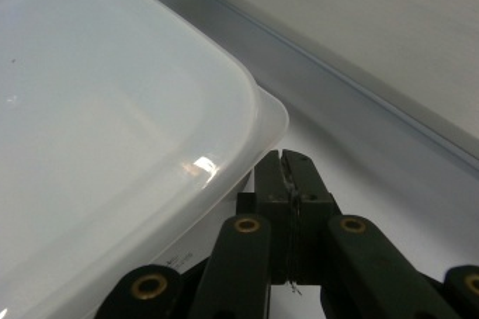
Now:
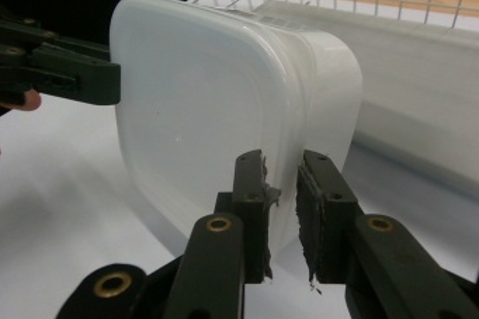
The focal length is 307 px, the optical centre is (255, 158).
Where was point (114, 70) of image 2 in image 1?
moved
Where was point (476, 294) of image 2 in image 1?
on the gripper
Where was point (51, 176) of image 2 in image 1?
out of view
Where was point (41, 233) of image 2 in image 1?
out of view
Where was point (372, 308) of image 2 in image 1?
on the gripper
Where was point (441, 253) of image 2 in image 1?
[405, 224]
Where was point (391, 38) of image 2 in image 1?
out of view
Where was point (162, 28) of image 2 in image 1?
out of view
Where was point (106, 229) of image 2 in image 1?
out of view
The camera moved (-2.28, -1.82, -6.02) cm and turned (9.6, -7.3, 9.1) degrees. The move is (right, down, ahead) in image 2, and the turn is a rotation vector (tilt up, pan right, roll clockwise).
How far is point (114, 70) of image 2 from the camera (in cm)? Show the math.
Match in image 1: it moved, so can't triangulate
Depth by eye: about 16.3 cm
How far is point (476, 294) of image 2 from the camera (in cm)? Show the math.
Match in image 1: it moves with the camera, so can't triangulate
Depth by eye: about 5.5 cm
